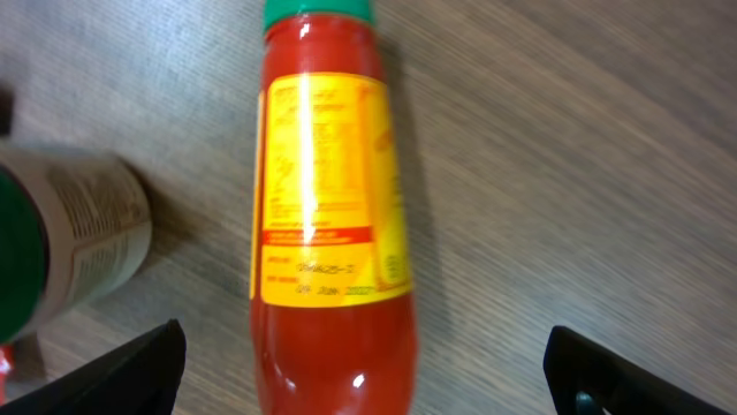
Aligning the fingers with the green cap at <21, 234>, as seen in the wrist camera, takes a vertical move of 0.023 m up.
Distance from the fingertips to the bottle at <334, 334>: 0.020 m.
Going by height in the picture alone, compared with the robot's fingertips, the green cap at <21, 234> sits higher.
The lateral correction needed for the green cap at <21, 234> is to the left.
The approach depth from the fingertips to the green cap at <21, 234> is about 0.015 m.
